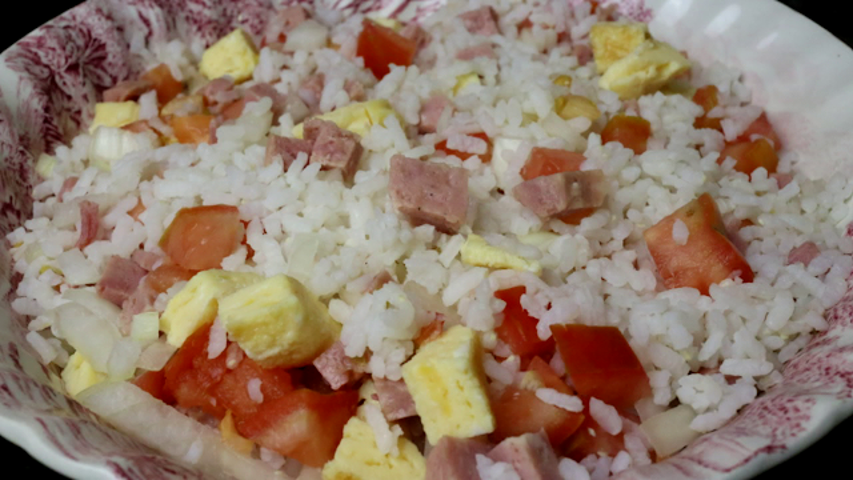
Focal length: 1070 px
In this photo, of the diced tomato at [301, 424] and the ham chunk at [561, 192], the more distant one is the ham chunk.
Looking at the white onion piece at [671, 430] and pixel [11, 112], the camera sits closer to the white onion piece at [671, 430].
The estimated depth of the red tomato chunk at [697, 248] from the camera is 0.234 meters.
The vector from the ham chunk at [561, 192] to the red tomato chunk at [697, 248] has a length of 0.032 meters.
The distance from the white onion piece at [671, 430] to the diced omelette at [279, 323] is 0.080 meters.
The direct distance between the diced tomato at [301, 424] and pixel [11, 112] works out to 0.123 meters.
